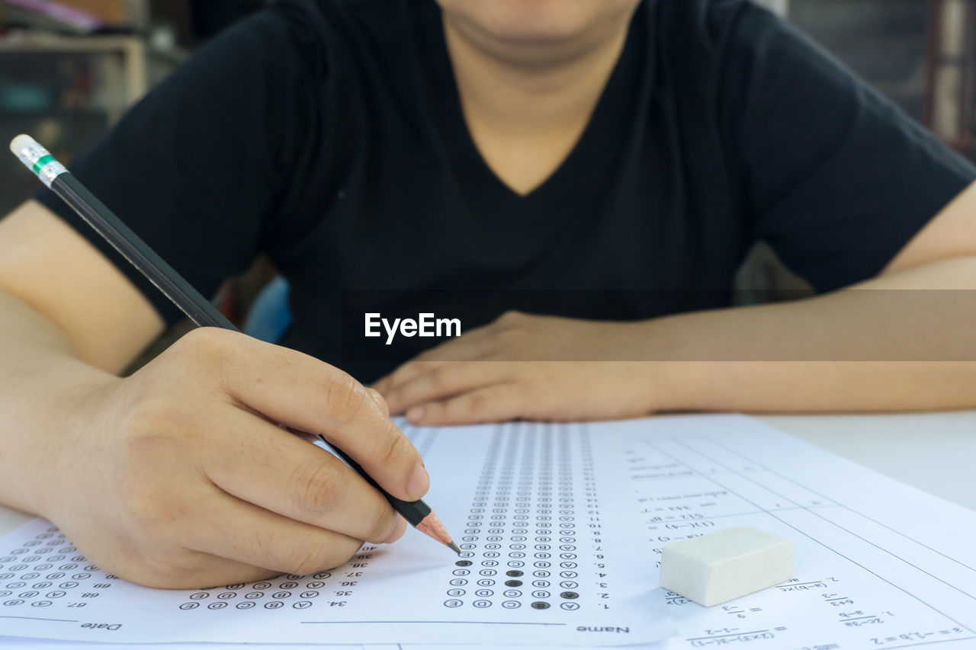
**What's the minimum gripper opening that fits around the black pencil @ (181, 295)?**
I'd estimate 0.7 centimeters.

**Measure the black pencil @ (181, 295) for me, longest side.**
I'd say 18.1 centimeters.

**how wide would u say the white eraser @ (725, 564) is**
1.8 centimeters wide.

